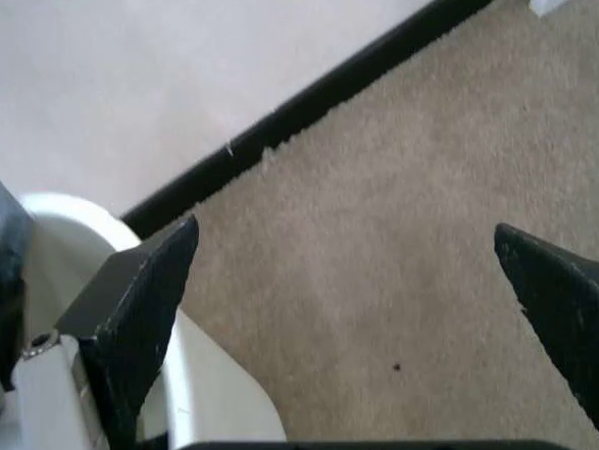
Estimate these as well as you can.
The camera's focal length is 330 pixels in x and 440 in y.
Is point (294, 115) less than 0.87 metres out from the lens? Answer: yes
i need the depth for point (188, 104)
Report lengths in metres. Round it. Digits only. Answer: 0.44
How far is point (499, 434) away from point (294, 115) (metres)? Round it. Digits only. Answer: 0.39
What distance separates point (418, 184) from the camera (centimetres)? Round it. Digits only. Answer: 44
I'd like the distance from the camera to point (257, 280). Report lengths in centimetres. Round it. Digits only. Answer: 46
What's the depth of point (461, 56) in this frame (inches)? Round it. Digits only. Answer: 19
